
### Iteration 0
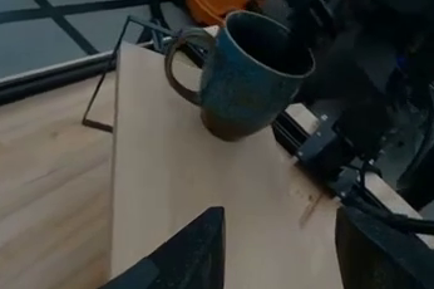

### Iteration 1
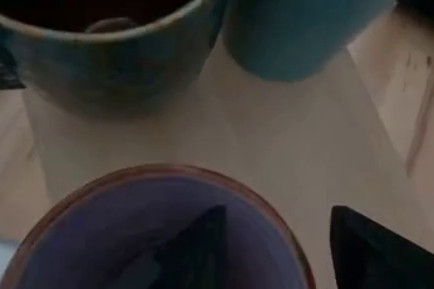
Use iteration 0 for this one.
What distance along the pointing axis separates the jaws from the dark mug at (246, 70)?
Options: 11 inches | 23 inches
11 inches
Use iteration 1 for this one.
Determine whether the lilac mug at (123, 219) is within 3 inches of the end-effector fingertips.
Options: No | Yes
Yes
